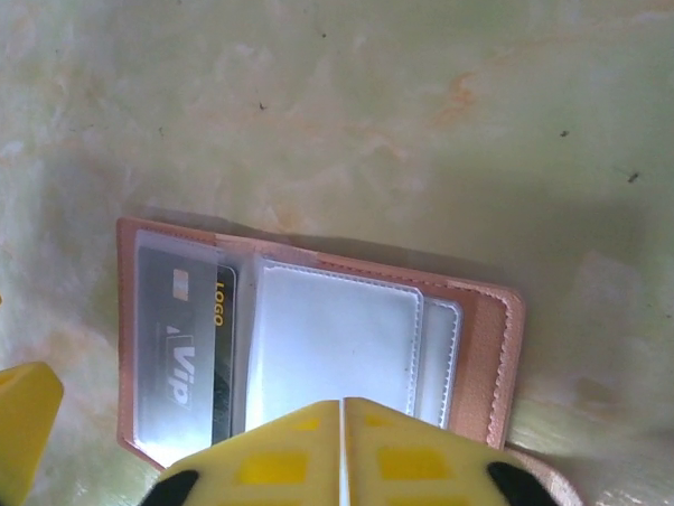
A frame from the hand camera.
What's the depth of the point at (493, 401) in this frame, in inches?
Roughly 4.4 inches.

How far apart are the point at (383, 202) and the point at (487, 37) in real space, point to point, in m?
Roughly 0.049 metres.

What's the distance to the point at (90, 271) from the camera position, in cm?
Roughly 20.9 centimetres.

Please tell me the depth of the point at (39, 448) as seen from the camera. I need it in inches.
Roughly 5.2 inches.

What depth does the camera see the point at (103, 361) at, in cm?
Roughly 21.0 centimetres.

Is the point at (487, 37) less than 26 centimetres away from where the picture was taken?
Yes.

